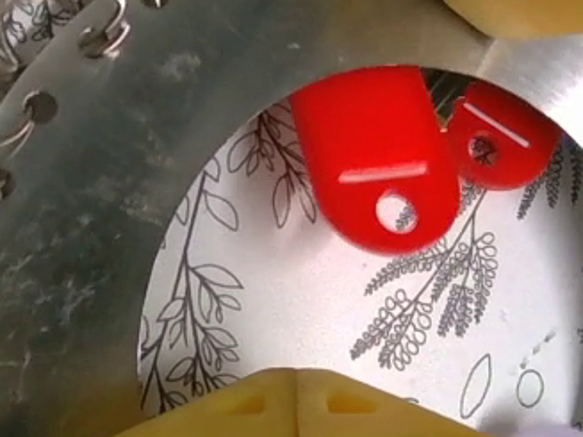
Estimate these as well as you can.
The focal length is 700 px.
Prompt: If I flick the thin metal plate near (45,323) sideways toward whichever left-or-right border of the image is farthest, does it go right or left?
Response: right

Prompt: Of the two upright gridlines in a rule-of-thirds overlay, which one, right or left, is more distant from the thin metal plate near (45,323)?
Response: right

